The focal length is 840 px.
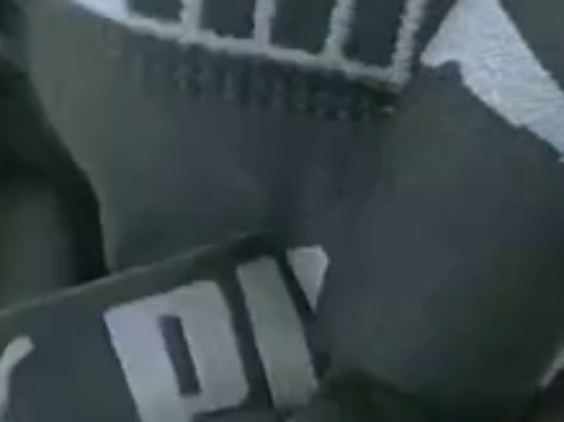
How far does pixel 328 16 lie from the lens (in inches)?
3.61

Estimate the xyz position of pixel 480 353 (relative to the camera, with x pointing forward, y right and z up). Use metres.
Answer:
(0.075, 0.018, -0.013)

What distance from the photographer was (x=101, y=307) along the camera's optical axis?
103 millimetres

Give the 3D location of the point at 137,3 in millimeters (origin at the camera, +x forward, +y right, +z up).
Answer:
(94, -16, 23)

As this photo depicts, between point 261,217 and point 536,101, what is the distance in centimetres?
4.6

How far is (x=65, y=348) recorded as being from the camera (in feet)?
0.337

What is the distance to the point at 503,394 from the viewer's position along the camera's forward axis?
0.255 feet

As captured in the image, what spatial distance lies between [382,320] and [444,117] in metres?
0.020

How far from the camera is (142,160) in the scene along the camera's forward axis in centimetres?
10.5

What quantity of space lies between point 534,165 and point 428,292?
0.049 feet

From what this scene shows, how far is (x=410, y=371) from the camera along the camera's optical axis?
0.252 ft

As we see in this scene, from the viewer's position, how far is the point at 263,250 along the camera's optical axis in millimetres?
103

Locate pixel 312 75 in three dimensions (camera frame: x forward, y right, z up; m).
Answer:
(0.096, 0.004, 0.015)

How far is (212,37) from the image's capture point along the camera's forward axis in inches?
3.72

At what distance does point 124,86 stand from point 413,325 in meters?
0.047

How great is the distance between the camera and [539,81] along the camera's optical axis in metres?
0.067
